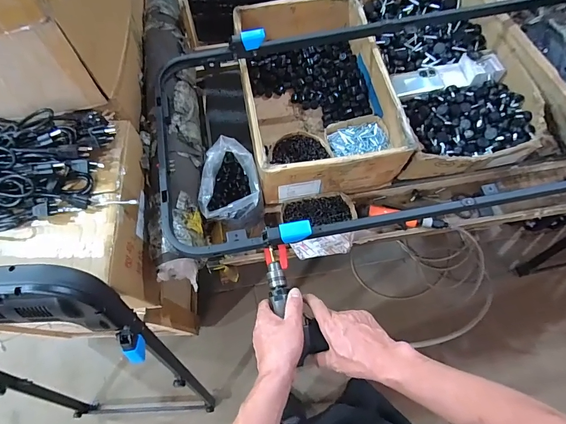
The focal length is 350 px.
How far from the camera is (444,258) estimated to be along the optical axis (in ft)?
5.052

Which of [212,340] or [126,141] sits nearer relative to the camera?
[126,141]

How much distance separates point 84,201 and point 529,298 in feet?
5.467

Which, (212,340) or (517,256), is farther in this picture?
(517,256)

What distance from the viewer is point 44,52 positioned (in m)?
0.554

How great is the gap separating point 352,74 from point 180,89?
19.38 inches

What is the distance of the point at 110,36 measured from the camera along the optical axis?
0.673 m

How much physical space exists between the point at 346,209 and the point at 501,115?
1.529ft

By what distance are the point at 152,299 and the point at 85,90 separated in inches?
18.15

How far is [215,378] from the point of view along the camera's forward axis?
4.344 feet

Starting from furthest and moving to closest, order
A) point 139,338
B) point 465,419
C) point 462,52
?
point 462,52 → point 139,338 → point 465,419

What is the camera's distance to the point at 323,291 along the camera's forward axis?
159.2 centimetres

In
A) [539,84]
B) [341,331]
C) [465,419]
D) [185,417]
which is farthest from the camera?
[185,417]

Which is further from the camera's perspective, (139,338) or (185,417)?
(185,417)

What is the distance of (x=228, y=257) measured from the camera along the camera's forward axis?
865mm

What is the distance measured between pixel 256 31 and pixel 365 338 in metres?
0.680

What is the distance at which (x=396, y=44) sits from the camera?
39.99 inches

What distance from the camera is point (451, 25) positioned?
3.399ft

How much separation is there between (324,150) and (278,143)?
0.390 feet

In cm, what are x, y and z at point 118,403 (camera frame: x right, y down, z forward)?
(-64.4, 74.4, 134.3)

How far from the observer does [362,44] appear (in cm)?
96.4

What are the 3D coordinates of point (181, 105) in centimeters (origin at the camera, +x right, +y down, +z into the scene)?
(-23.9, -25.1, 78.5)

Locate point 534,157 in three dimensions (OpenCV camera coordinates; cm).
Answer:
(68.1, -15.1, 98.6)
